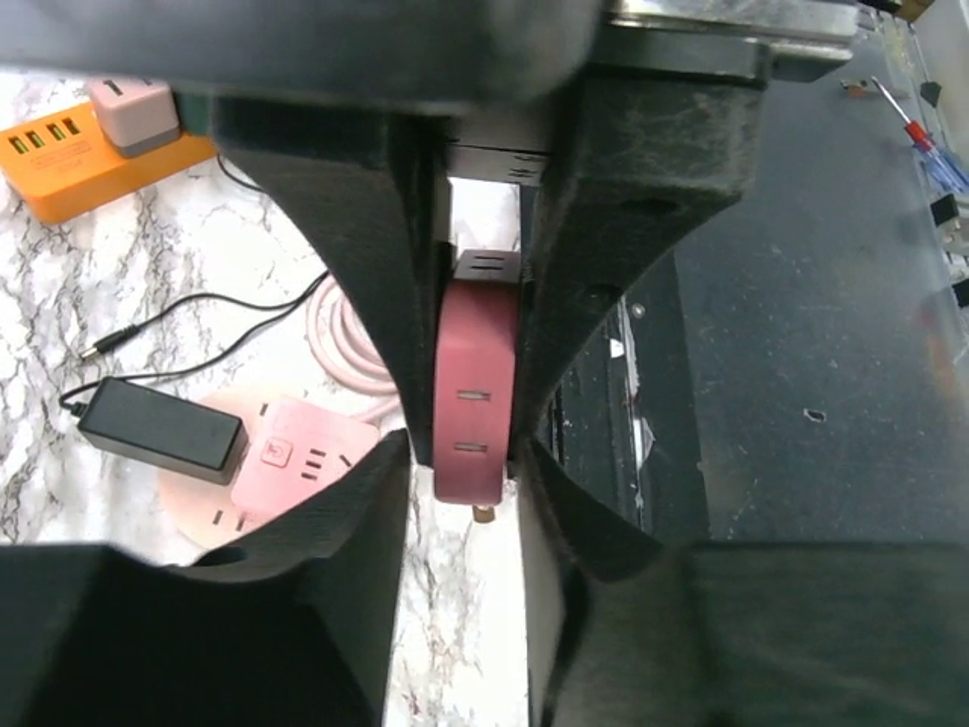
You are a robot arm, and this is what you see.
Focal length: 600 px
[request] Give the depth of the orange power strip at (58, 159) relative to the camera.
[reply] 0.360m
[request] What's the approach-axis offset to the black adapter from the fingertips?
[reply] 0.086m
[request] The orange power strip - right of the hand or not? (yes/no)
[reply] No
[request] How far apart sideways are the gripper tips and the black adapter, and in what direction?
[reply] Left by 0.171m
